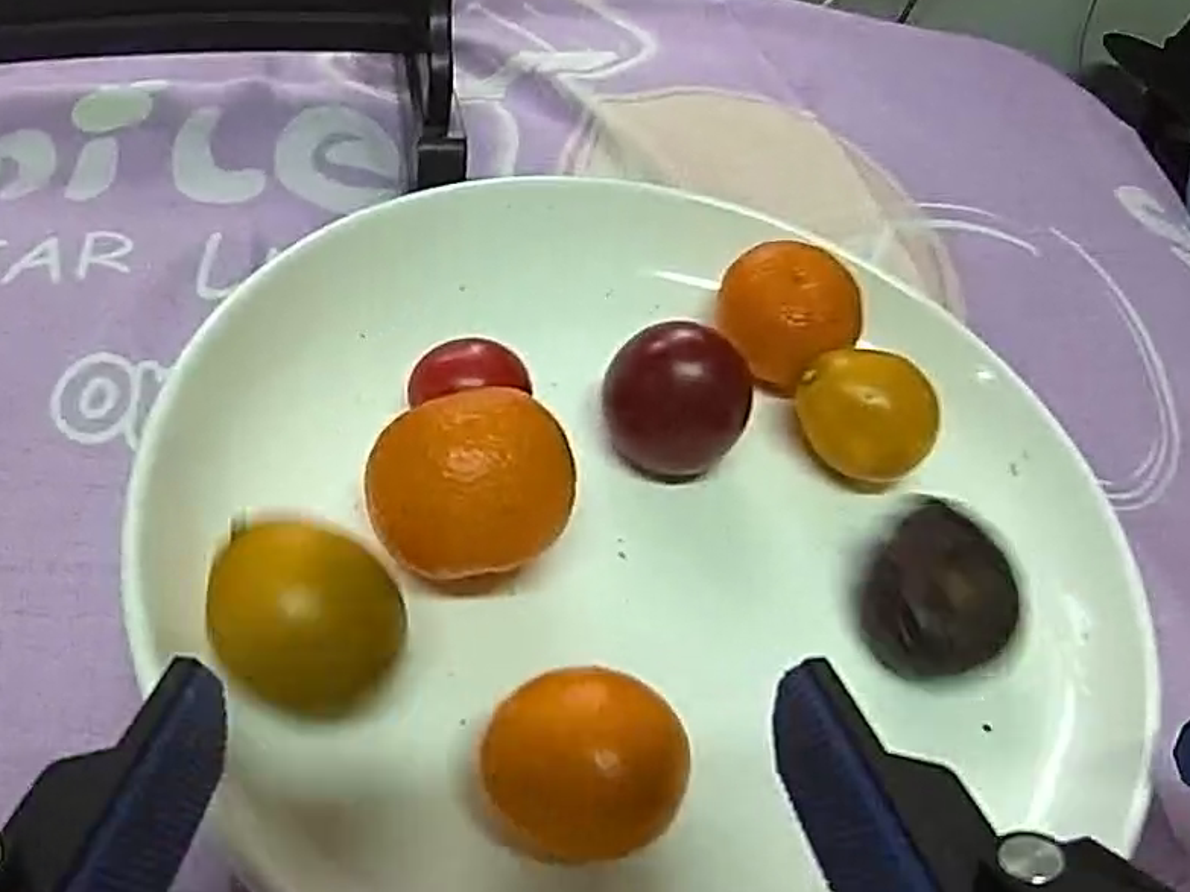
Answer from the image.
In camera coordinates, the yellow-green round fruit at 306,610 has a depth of 15.9 centimeters.
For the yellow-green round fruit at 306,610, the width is 3.8 centimeters.
